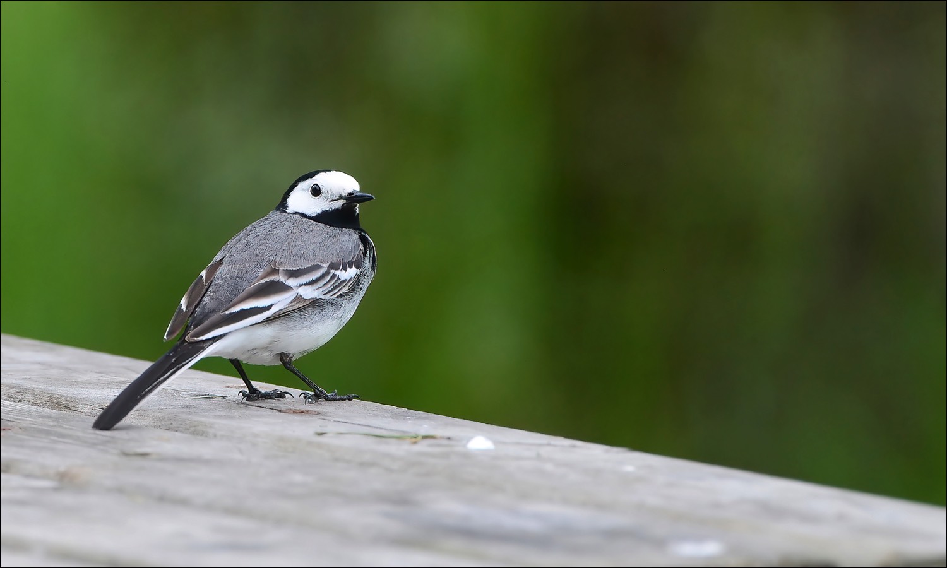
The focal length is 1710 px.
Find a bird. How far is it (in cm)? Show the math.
Position in the image: (272, 291)
Edge pixels: (96, 428), (374, 198)
Size in pixels = √((374 - 96)² + (428 - 198)²) = 361 px
True size ≈ 13.2 cm
Distance = focal length · true size / size in pixels = 1710 · 13.2 / 361 = 62.5 cm
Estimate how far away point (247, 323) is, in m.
0.587
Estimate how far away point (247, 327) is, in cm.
60.0
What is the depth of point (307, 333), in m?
0.627
